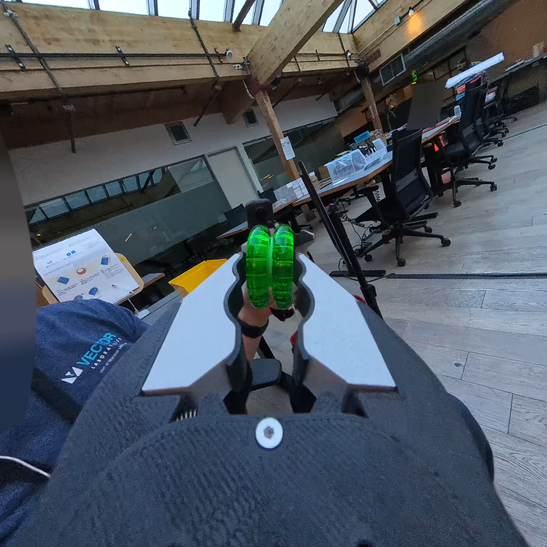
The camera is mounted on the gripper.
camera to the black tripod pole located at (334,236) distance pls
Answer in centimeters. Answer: The camera is 62.1 centimeters from the black tripod pole located at (334,236).
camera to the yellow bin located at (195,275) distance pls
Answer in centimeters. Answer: The camera is 118.8 centimeters from the yellow bin located at (195,275).
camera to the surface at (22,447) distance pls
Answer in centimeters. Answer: The camera is 22.9 centimeters from the surface at (22,447).
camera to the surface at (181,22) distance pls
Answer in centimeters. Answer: The camera is 372.1 centimeters from the surface at (181,22).
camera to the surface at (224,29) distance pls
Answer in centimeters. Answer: The camera is 420.4 centimeters from the surface at (224,29).
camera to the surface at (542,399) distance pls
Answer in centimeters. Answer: The camera is 78.9 centimeters from the surface at (542,399).
